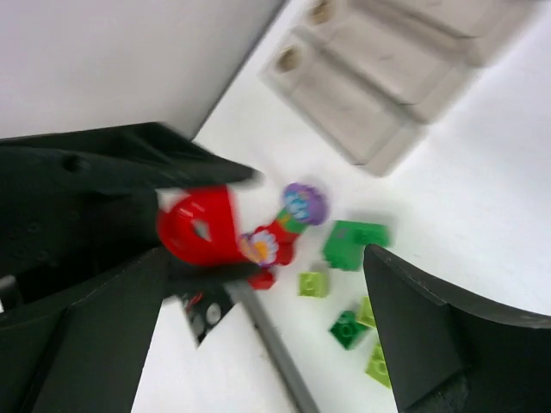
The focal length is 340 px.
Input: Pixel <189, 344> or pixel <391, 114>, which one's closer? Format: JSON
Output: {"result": "pixel <391, 114>"}
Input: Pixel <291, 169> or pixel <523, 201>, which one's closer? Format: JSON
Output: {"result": "pixel <523, 201>"}
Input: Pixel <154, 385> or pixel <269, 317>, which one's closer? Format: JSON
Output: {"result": "pixel <269, 317>"}
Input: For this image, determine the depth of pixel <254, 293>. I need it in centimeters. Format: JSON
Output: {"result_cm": 51.3}
